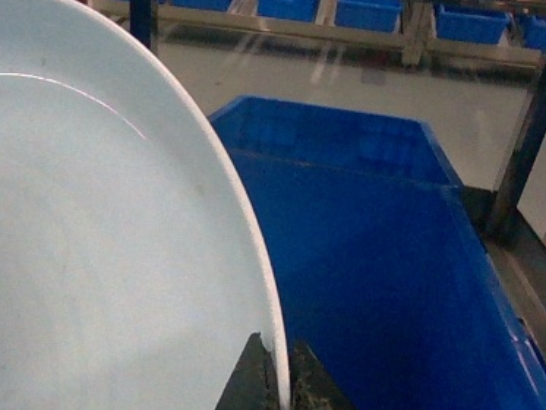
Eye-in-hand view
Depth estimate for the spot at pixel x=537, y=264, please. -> 35.0 in
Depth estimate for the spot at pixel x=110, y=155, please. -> 4.9 in
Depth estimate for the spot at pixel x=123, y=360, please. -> 4.5 in
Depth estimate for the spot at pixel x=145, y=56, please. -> 4.2 in
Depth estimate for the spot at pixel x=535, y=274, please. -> 35.1 in
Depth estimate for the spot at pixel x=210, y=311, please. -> 4.3 in
